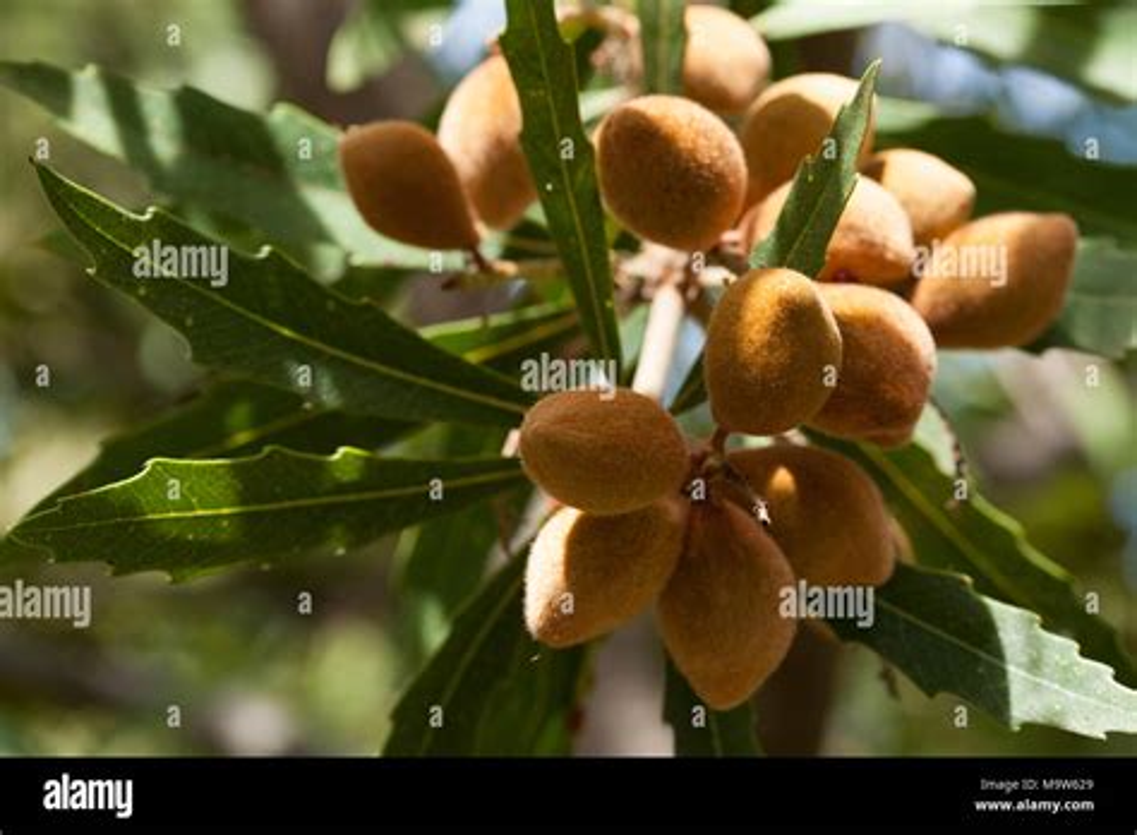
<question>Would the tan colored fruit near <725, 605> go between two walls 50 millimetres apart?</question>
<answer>yep</answer>
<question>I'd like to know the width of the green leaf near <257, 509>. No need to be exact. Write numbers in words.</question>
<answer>nineteen millimetres</answer>
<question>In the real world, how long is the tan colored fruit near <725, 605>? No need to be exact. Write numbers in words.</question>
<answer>thirty-five millimetres</answer>
